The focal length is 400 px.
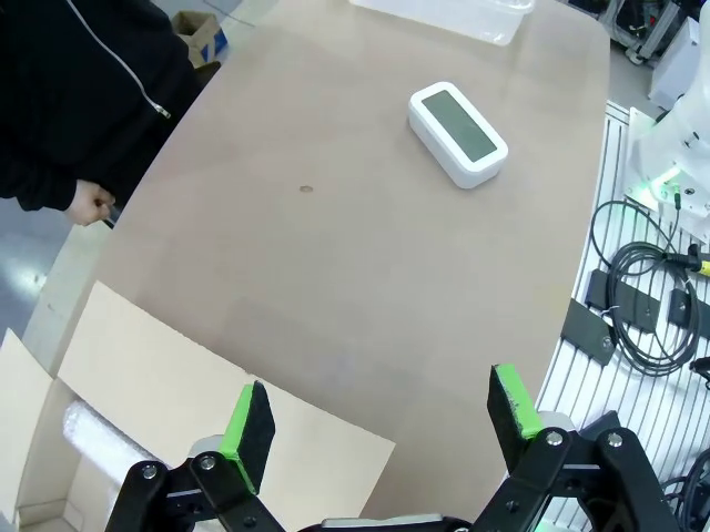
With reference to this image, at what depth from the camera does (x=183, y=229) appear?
49.6 cm

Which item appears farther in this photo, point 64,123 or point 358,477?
point 64,123

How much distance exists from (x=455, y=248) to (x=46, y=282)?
185.6 cm

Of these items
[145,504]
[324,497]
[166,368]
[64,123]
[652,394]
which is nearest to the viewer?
[145,504]

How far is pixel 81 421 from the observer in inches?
13.92

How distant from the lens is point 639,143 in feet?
2.043

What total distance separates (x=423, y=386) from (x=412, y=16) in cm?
56.7

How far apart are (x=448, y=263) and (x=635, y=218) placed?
0.444 meters

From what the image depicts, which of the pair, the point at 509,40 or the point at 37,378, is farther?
the point at 509,40

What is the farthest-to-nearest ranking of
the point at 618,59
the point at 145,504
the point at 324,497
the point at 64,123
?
the point at 618,59 → the point at 64,123 → the point at 324,497 → the point at 145,504

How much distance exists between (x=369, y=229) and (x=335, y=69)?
10.65 inches

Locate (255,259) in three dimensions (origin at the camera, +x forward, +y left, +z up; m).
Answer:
(0.478, 0.119, 0.013)

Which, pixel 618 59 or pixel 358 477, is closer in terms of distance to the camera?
pixel 358 477

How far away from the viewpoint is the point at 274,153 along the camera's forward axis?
518 millimetres

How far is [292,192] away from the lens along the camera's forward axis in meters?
0.499

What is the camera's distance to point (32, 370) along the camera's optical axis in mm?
347

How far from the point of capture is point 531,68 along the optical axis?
0.540 meters

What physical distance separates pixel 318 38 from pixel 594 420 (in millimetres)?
759

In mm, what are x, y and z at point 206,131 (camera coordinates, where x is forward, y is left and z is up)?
(538, 216, 205)

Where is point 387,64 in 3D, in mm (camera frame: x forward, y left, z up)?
(551, -51, 311)

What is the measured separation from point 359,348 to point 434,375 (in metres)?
0.088

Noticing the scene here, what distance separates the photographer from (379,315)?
1.479 feet

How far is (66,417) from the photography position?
359 mm
